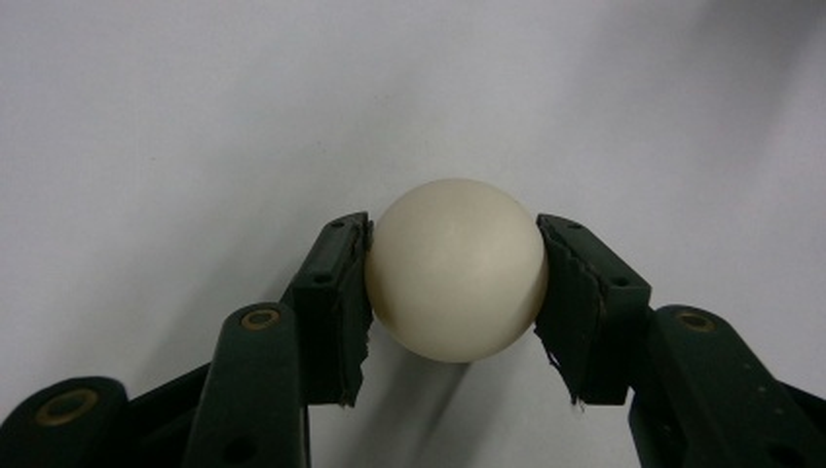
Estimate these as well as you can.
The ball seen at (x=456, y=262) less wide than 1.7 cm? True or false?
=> false
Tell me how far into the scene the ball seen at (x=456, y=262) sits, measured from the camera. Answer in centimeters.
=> 7.0 cm.
